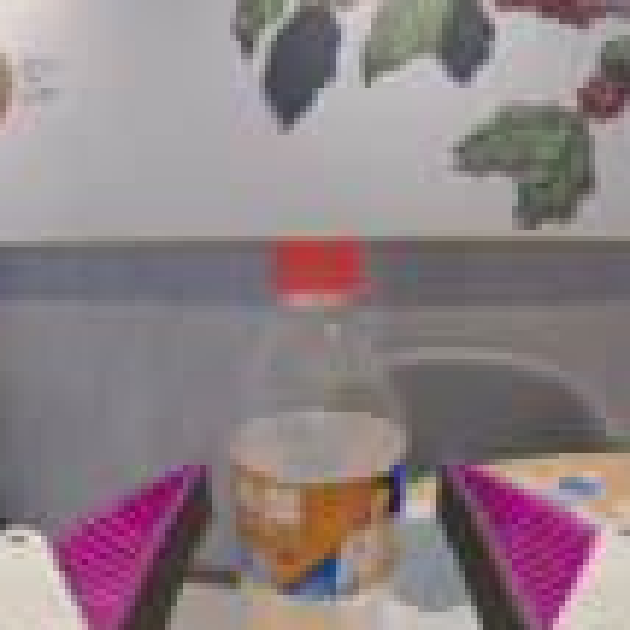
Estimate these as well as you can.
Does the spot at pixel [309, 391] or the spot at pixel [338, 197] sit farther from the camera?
the spot at pixel [338, 197]
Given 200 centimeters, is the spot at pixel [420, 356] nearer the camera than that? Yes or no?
yes
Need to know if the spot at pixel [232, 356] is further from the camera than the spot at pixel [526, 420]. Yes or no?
yes
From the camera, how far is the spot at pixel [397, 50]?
114.2 centimeters
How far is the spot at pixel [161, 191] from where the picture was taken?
123.2 centimeters
